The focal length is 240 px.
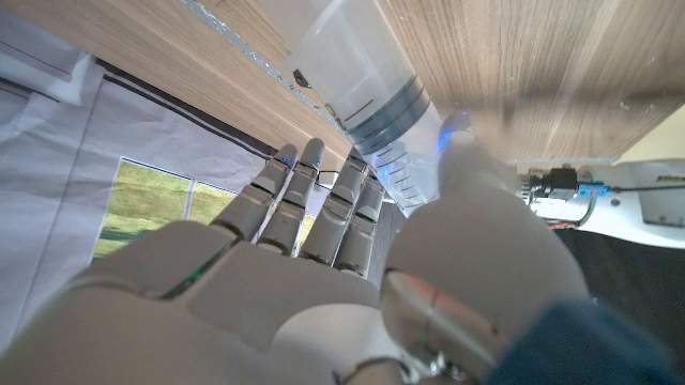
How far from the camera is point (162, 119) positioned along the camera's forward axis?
1.453ft

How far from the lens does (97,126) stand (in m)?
0.37

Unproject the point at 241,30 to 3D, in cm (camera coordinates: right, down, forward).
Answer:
(-11.9, -17.9, 27.2)

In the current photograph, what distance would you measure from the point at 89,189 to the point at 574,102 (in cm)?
68.1

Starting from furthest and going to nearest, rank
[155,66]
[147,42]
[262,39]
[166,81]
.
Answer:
[166,81] > [155,66] > [147,42] > [262,39]

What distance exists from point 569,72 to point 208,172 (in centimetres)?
59.7

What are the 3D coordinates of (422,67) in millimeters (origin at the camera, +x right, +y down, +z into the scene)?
(90, -146, 285)

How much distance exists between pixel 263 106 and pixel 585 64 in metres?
0.44

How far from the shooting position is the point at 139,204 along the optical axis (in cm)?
41.0

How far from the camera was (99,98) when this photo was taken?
37.4 cm

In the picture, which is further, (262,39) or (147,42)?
(147,42)

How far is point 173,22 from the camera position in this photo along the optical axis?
0.910 feet

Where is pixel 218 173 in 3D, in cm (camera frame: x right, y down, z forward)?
(-28.3, -5.6, 53.2)

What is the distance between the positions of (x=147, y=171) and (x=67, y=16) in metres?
0.20

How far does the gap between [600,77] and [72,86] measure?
67.9 cm

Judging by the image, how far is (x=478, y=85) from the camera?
0.971ft

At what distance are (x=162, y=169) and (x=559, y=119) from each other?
2.125ft

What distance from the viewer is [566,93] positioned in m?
0.29

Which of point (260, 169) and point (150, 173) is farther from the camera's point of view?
point (260, 169)

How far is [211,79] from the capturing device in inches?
15.05

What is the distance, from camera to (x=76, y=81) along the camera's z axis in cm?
35.3

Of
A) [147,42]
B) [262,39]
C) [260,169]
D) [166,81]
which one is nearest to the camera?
[262,39]

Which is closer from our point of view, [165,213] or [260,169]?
[165,213]
